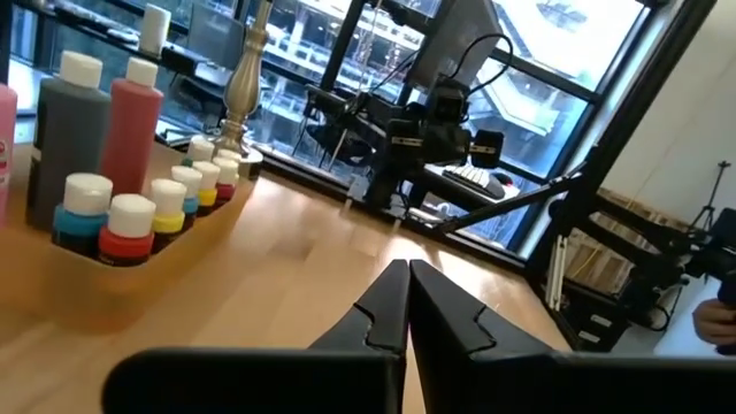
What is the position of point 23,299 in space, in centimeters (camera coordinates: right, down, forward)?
(-25.9, 6.6, 27.5)

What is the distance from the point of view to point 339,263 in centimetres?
52.2

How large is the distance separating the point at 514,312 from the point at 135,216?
55.1 centimetres

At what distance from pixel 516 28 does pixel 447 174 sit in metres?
2.81

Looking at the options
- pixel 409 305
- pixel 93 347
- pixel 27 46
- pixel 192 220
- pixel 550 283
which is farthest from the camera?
pixel 27 46

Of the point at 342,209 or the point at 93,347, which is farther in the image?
the point at 342,209

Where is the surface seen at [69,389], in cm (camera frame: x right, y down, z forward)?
(-19.0, 11.2, 23.2)

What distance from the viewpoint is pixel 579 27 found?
3228mm

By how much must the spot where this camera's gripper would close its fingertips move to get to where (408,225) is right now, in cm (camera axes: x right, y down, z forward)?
(6.7, 1.2, 66.2)

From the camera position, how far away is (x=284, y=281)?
1.416ft

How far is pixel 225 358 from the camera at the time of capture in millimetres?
35

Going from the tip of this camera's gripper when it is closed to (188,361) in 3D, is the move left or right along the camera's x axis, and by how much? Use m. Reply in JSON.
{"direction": "left", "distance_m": 0.027}

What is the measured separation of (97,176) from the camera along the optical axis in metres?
0.27

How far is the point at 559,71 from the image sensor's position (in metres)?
3.37

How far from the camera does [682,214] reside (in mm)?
3258

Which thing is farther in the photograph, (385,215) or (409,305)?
(385,215)

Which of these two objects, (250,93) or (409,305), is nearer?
(409,305)

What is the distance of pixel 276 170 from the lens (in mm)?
761

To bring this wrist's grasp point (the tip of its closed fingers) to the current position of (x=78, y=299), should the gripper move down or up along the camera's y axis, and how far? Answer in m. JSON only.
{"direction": "down", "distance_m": 0.044}

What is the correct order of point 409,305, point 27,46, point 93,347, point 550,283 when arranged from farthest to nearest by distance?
point 27,46 → point 550,283 → point 93,347 → point 409,305

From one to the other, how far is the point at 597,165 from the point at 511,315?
13.59 inches

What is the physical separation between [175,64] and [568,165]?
3.32 meters

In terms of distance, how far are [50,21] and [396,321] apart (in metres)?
2.48

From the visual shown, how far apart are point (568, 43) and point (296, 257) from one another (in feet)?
12.12

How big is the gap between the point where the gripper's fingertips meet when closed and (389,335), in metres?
0.05

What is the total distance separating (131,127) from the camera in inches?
16.15

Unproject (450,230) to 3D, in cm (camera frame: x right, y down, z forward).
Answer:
(16.4, 4.1, 77.7)
